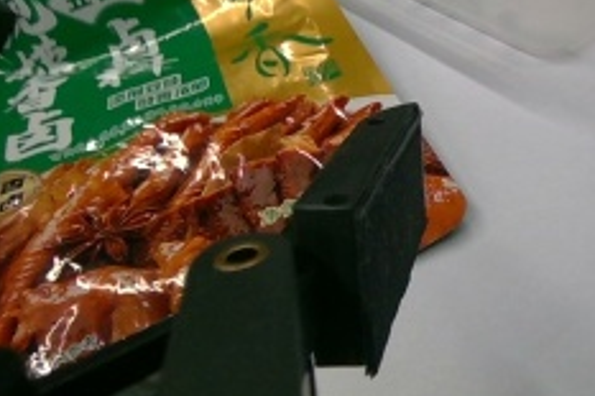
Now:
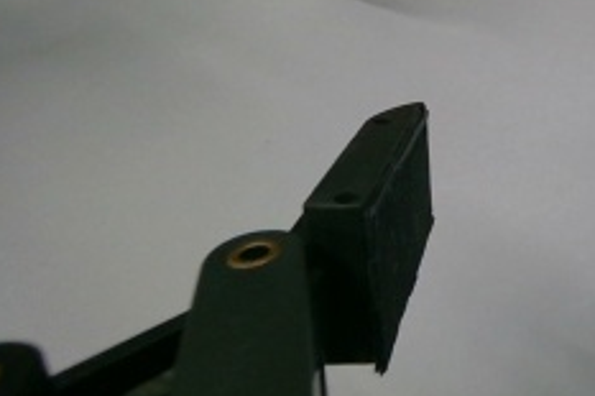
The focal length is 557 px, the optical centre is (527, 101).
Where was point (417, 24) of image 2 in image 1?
[503, 100]
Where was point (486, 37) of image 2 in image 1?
[581, 129]
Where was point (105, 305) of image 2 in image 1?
out of view
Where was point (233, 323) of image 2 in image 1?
on the gripper
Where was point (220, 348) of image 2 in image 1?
on the gripper
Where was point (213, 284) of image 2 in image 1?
on the gripper
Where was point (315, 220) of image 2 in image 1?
on the gripper
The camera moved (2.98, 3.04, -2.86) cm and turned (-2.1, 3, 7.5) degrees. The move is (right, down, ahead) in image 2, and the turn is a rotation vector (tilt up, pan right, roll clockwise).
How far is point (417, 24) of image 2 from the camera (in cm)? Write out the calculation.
Same point in image 1: (503, 100)
Lens distortion: small
Corrected for the turn = (503, 100) rotated by (2.1, -3, -7.5) degrees = (472, 85)
Parallax in y = 85 − 24 = 61 px
Pixels from centre = 85 − 101 = -16 px
Depth = (focal length × move down − pixels from centre × move ahead) ÷ parallax = (557 × 3.04 − (-16) × (-2.86)) ÷ 61 = (1693.28 − 45.76) ÷ 61 = 1647.52 ÷ 61 = 27.0 cm
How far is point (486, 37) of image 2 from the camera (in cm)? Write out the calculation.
Same point in image 1: (581, 129)
Lens distortion: small
Corrected for the turn = (581, 129) rotated by (2.1, -3, -7.5) degrees = (554, 103)
Parallax in x = 554 − 486 = 68 px
Pixels from centre = 554 − 527 = 27 px
Depth = (focal length × move right − pixels from centre × move ahead) ÷ parallax = (557 × 2.98 − 27 × (-2.86)) ÷ 68 = (1659.86 − (-77.22)) ÷ 68 = 1737.08 ÷ 68 = 25.5 cm
